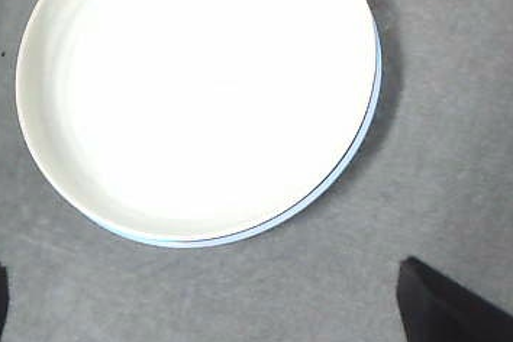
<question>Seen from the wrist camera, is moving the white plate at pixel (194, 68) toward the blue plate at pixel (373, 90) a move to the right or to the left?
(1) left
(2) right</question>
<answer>(2) right</answer>
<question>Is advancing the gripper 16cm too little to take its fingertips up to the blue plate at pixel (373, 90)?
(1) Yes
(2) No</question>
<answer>(1) Yes</answer>
